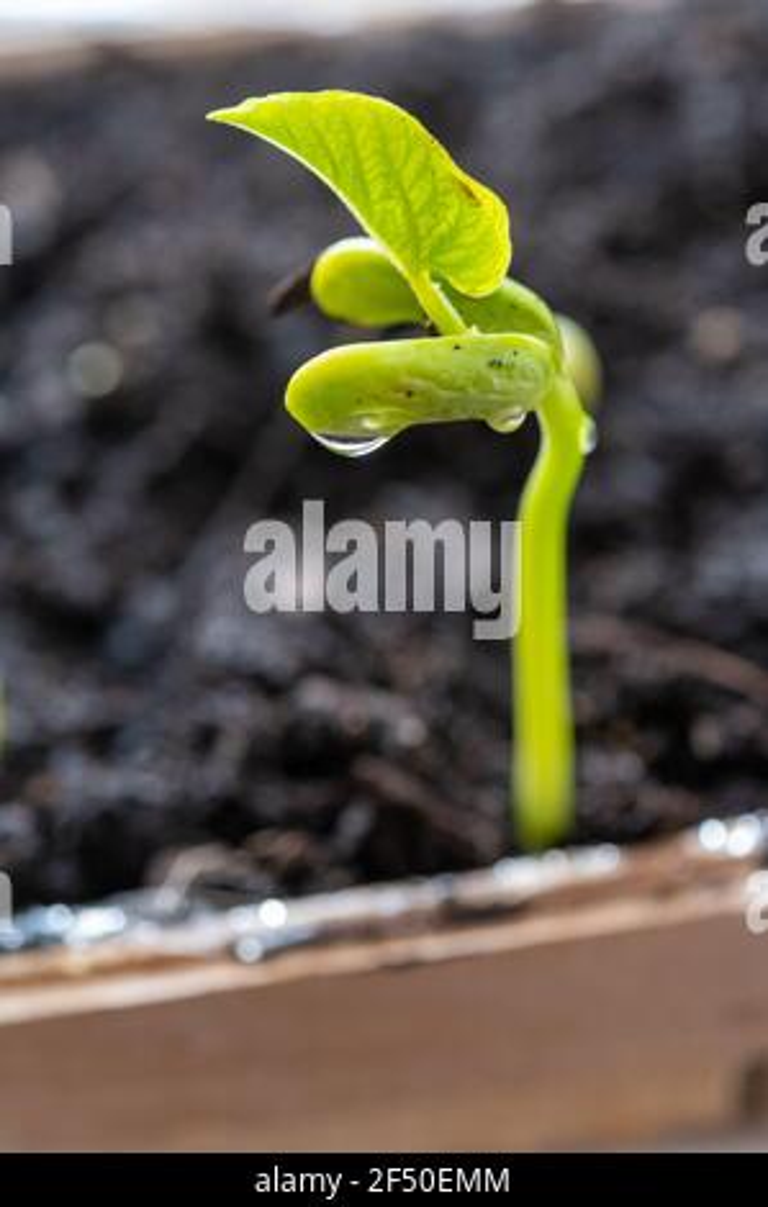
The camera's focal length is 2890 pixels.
- Could you tell me how long the green stem at pixel (545, 630) is in the real world? I need it in centimeters.
- 4.4 cm
- Hey, how wide's the green stem at pixel (545, 630)? I need it in centimeters.
- 0.4 cm
- length the green sprout please
I need it in centimeters.
- 6.1 cm
- How far back from the lens is the green stem at pixel (545, 630)? I need it in centimeters.
- 27.0 cm
